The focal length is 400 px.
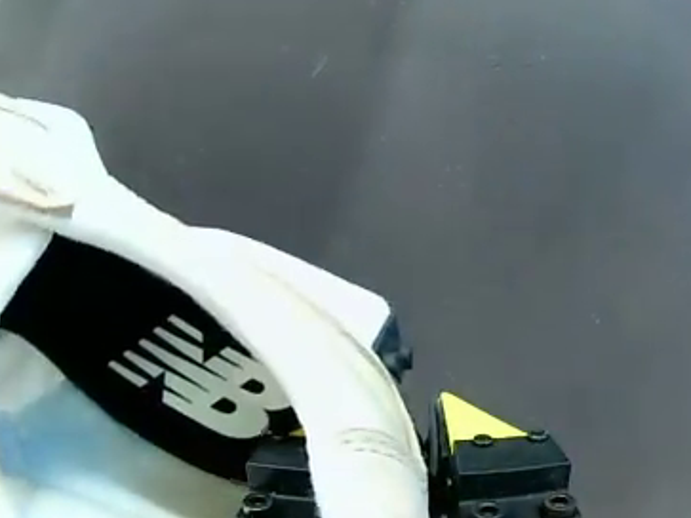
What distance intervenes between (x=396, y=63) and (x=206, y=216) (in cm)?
13.0

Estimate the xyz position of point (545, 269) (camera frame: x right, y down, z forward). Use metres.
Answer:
(0.096, 0.006, 0.177)

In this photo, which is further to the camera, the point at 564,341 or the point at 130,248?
the point at 564,341

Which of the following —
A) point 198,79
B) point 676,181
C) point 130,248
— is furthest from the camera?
point 198,79

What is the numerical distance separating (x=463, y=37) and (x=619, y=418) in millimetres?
225

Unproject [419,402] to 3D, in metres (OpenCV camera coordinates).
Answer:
(0.034, 0.070, 0.184)

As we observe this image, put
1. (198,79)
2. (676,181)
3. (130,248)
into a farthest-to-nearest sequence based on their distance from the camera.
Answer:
(198,79) > (676,181) > (130,248)

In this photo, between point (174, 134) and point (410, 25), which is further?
point (174, 134)

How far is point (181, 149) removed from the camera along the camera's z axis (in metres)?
0.215

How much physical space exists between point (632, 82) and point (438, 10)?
12.1 cm

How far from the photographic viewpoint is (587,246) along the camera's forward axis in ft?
0.569

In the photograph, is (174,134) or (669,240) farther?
(174,134)

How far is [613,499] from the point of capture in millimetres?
161

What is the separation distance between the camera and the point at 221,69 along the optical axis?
0.702ft

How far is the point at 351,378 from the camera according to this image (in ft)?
0.257

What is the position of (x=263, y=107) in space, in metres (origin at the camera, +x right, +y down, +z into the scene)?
(-0.047, -0.081, 0.207)

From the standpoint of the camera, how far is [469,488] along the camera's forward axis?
0.225ft

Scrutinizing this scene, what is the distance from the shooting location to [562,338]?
0.174 meters

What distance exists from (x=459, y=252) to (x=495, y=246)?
1.8 cm

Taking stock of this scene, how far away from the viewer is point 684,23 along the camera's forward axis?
162 millimetres

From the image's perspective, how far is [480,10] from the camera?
0.189 m

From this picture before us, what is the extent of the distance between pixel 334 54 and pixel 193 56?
0.308 ft

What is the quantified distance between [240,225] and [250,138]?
4.7 centimetres
